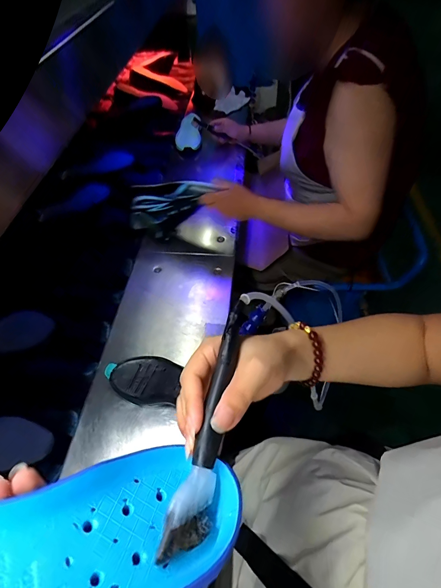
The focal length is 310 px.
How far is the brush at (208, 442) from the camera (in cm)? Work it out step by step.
Edges: (240, 299), (177, 552)
Real size across the view ≈ 19.0 cm
Apparent size = sqrt((240 - 177)^2 + (552 - 299)^2) = 261 px
Distance = focal length * real size / apparent size = 310 * 19.0 / 261 = 22.6 cm
